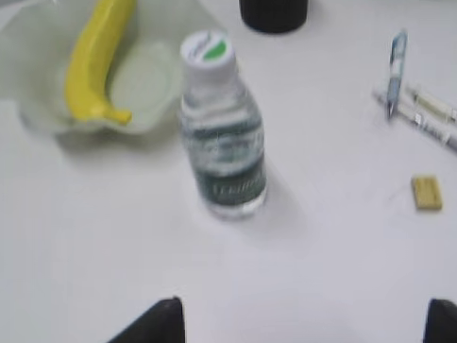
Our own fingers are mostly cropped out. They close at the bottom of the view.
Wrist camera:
Query: How big is the gap between the gripper tips and the bottle? Roughly is fine.
Result: 204 mm.
